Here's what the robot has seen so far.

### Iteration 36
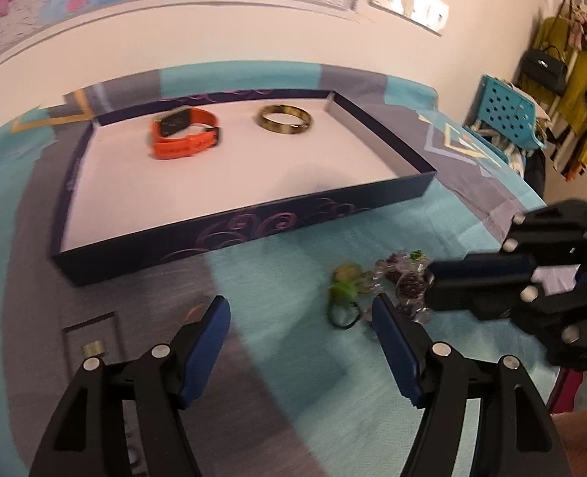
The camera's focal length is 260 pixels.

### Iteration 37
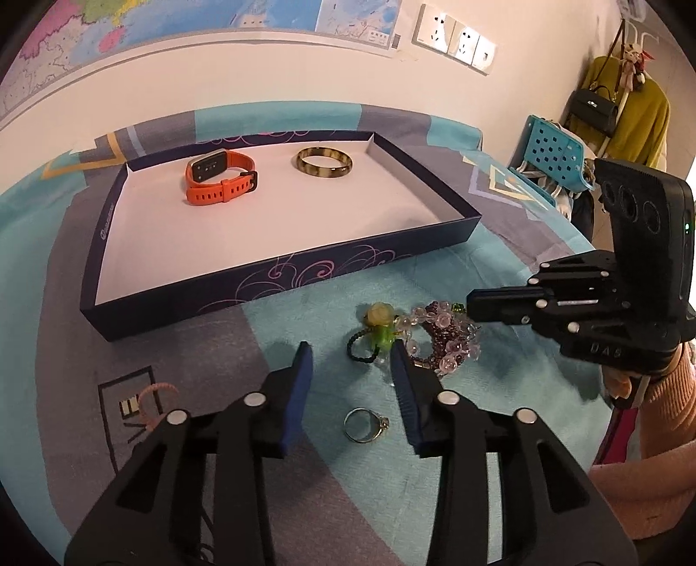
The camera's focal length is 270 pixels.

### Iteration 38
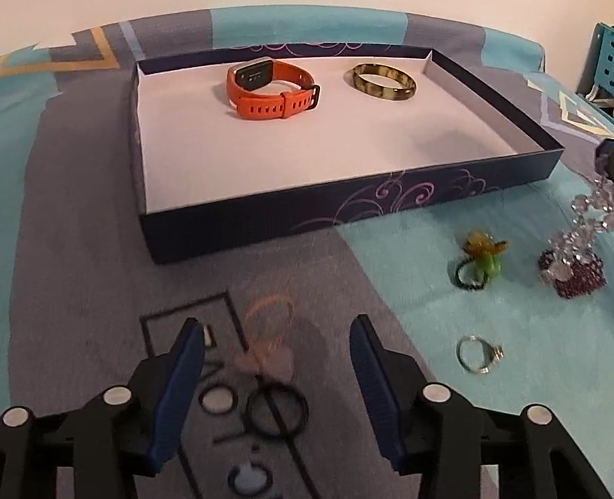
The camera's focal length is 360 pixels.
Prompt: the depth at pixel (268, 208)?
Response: approximately 6.0 inches

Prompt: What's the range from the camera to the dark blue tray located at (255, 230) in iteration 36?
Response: approximately 6.1 inches

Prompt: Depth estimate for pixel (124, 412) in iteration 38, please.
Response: approximately 2.7 inches

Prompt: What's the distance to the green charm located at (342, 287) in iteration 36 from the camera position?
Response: approximately 5.4 inches

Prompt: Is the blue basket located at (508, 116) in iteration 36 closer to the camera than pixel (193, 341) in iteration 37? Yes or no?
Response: no

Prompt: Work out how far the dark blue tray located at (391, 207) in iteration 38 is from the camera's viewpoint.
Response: approximately 7.4 inches

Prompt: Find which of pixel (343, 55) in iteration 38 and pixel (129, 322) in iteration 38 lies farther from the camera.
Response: pixel (343, 55) in iteration 38

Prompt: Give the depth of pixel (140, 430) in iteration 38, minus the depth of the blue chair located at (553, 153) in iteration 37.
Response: -21.1 inches

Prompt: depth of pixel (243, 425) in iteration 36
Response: approximately 3.7 inches

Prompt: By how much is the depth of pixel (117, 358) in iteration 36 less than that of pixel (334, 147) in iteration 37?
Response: 7.6 inches

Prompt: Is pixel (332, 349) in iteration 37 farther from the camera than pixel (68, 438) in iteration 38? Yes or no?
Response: yes

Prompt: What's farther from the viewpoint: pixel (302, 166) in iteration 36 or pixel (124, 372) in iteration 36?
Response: pixel (302, 166) in iteration 36

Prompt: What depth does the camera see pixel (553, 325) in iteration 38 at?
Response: approximately 6.2 inches

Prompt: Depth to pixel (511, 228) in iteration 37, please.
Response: approximately 10.9 inches

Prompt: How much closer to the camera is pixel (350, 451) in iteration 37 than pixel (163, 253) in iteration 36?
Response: 1.0 inches

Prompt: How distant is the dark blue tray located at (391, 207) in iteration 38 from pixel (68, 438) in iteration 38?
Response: approximately 6.8 inches

